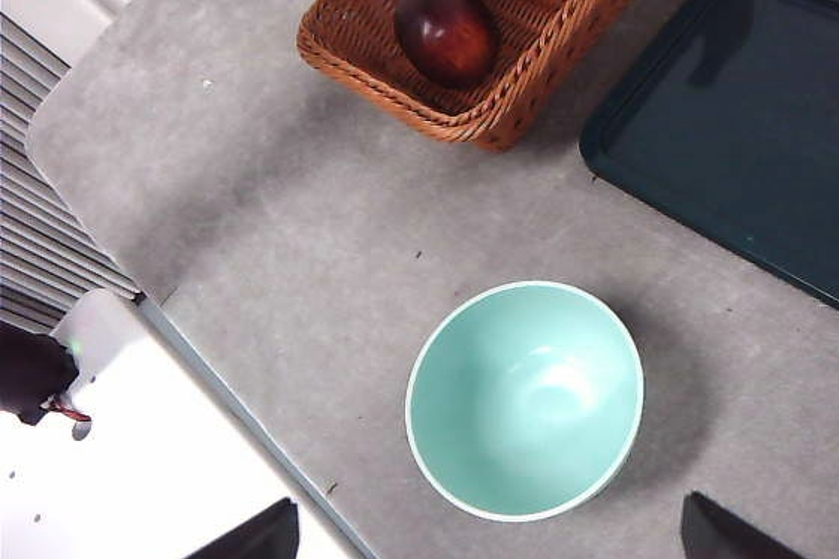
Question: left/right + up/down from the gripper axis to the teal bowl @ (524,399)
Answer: Right 0.018 m and down 0.087 m

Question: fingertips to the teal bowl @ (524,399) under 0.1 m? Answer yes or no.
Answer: No

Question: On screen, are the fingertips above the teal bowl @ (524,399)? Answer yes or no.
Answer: No

